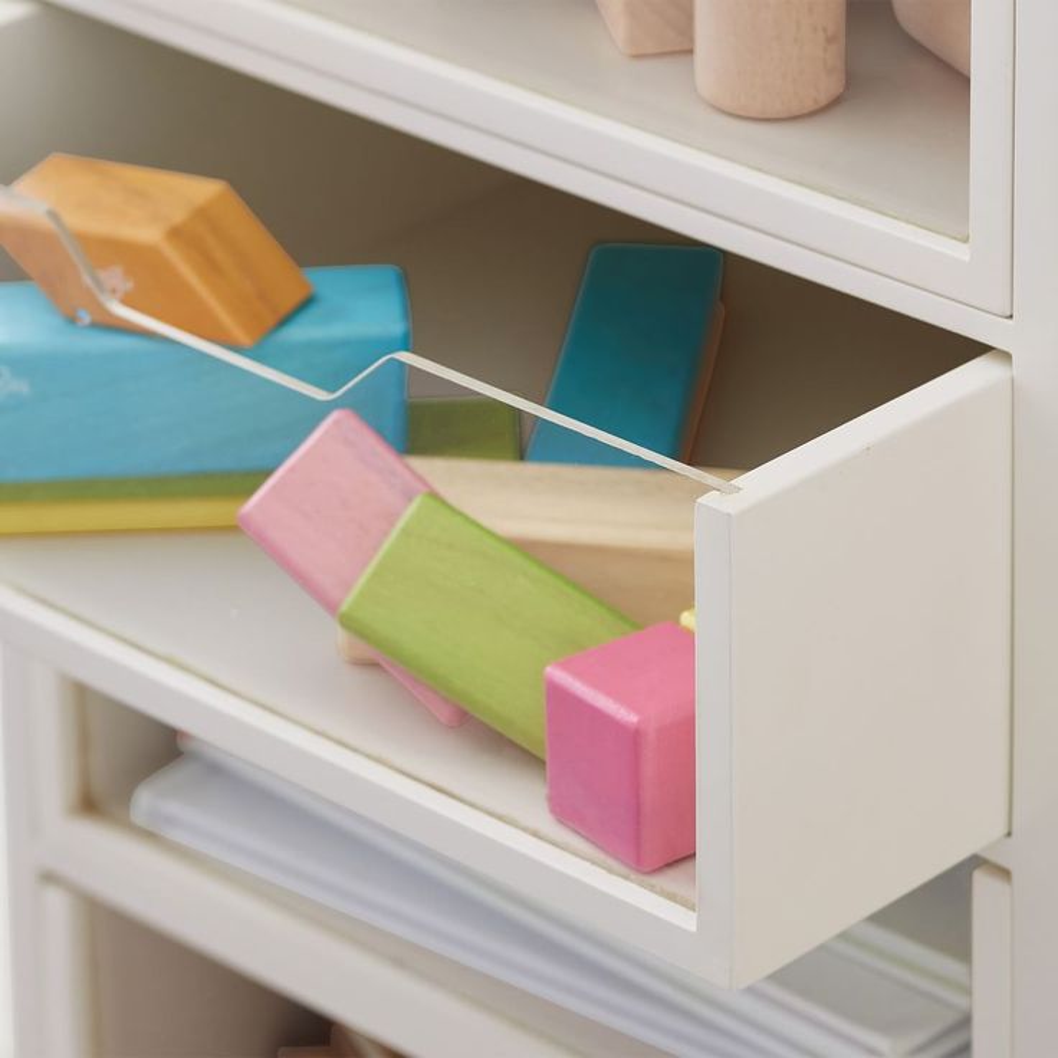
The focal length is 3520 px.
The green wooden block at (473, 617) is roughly 3 centimeters across.
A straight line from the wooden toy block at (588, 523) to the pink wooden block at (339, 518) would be 5 centimeters long.
